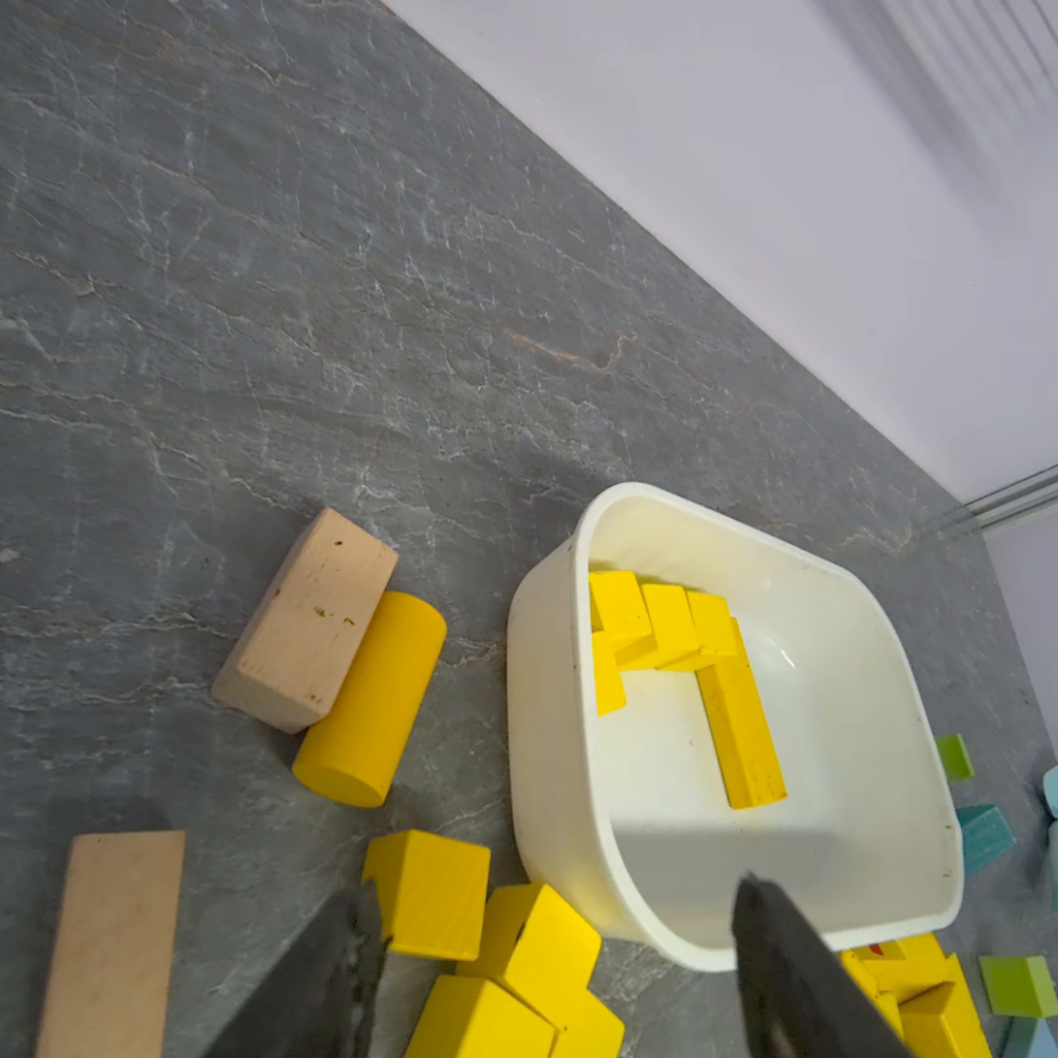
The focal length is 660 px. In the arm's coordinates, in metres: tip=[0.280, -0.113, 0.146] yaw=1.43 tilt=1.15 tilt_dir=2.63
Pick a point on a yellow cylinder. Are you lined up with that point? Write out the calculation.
Yellow cylinder: at (375, 699)
Spot straight below the gripper: (243, 953)
Gap right in the picture ~ 0.015 m
Gap up in the picture ~ 0.064 m
Picture right, in the arm's axes = (cos(yaw), sin(yaw)) = (cos(1.43), sin(1.43)) = (0.140, 0.990)
Picture up, in the arm's axes = (-sin(yaw), cos(yaw)) = (-0.990, 0.140)
Move = gap right * picture right + gap up * picture up = 0.015 * (0.140, 0.990) + 0.064 * (-0.990, 0.140) = (-0.061, 0.024) m
New position = tip + move = (0.280, -0.113) + (-0.061, 0.024) = (0.219, -0.089) m
Distance to move = sqrt((-0.061)**2 + 0.024**2) = 0.066 m
Lined up (within 0.02 m)? 0.066 >= 0.02, so no
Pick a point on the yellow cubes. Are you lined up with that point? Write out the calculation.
Yellow cubes: at (476, 1054)
Spot straight below the gripper: (243, 953)
Gap right in the picture ~ 0.059 m
Gap up in the picture ~ -0.023 m
Picture right, in the arm's axes = (cos(yaw), sin(yaw)) = (cos(1.43), sin(1.43)) = (0.140, 0.990)
Picture up, in the arm's axes = (-sin(yaw), cos(yaw)) = (-0.990, 0.140)
Move = gap right * picture right + gap up * picture up = 0.059 * (0.140, 0.990) + (-0.023) * (-0.990, 0.140) = (0.031, 0.055) m
New position = tip + move = (0.280, -0.113) + (0.031, 0.055) = (0.311, -0.058) m
Distance to move = sqrt(0.031**2 + 0.055**2) = 0.063 m
Lined up (within 0.02 m)? 0.063 >= 0.02, so no
